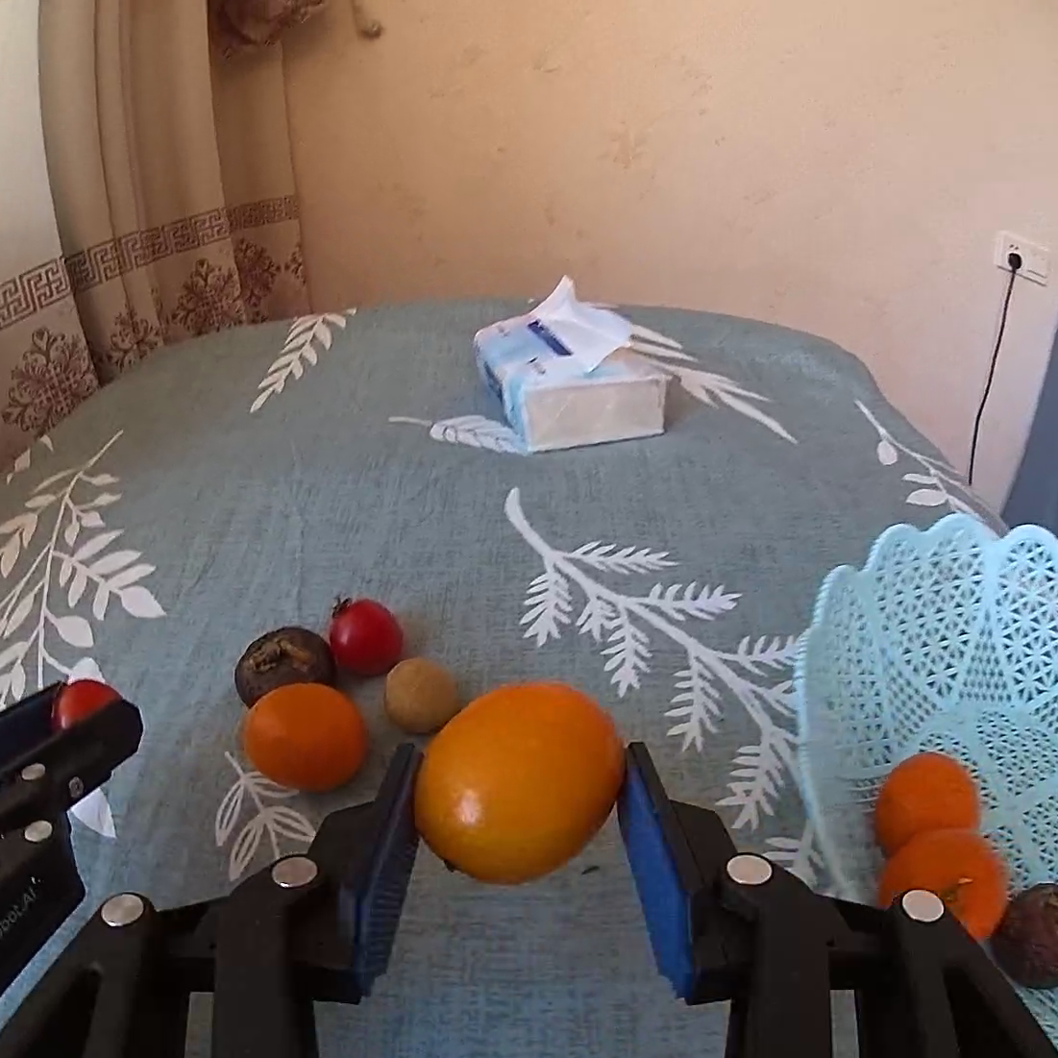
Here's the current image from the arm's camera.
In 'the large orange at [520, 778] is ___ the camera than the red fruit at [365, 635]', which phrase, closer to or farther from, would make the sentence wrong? Farther from
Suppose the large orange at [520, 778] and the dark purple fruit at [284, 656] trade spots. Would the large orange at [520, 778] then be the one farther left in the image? Yes
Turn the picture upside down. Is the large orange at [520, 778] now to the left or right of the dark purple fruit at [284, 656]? Left
